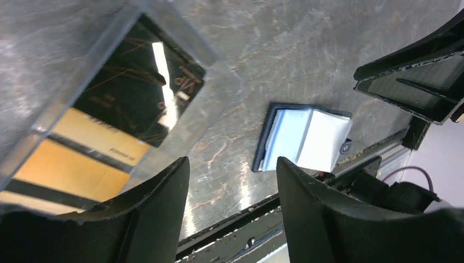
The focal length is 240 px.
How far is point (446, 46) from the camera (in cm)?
21.7
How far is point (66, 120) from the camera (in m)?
0.191
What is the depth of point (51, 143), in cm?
19.0
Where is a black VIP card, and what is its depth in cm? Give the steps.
Pixel: (140, 91)
Opposite edges: (115, 126), (176, 46)
Span in the image = sqrt((176 - 115)^2 + (126 - 46)^2) = 101 px
Physical span: about 8.9 cm
Depth = focal length * physical span / span in the image = 240 * 8.9 / 101 = 21.1 cm
